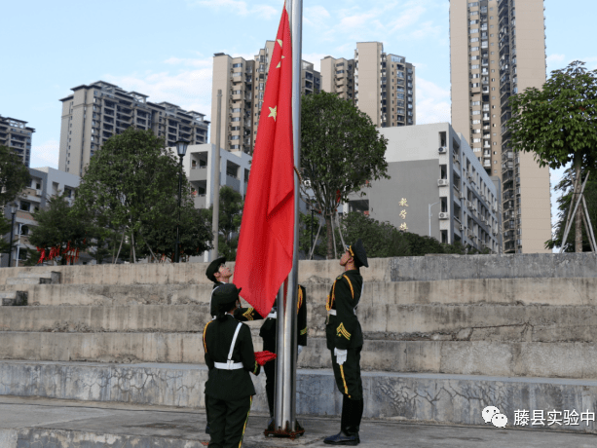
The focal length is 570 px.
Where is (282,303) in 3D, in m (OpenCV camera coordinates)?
(-0.16, 0.83, 5.99)

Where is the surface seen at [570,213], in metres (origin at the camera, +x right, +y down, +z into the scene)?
(6.08, -0.23, 12.85)

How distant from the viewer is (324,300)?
11109 millimetres

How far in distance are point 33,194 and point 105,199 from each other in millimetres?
52399

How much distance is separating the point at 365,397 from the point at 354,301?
205 centimetres

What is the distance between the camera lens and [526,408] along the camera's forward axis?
22.5 feet

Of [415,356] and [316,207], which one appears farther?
[316,207]

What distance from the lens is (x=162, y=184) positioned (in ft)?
85.1

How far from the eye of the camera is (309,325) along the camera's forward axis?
10.6 meters

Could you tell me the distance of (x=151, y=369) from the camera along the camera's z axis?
876cm

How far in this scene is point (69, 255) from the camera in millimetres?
44170

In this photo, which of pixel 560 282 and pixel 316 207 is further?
pixel 316 207

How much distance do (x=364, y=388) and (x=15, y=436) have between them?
419 centimetres

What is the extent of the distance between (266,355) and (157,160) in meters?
21.2

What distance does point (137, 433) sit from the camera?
5.93 metres

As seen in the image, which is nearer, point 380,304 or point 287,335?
point 287,335

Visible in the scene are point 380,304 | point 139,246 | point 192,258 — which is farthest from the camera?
point 192,258

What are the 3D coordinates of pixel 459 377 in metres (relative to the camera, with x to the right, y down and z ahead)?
(2.16, 2.07, 7.73)

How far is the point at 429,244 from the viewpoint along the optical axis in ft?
169

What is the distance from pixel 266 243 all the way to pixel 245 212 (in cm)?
41

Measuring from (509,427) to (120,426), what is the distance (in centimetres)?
456

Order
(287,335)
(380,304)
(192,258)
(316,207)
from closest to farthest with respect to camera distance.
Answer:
(287,335)
(380,304)
(316,207)
(192,258)

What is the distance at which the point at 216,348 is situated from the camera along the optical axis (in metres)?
5.04
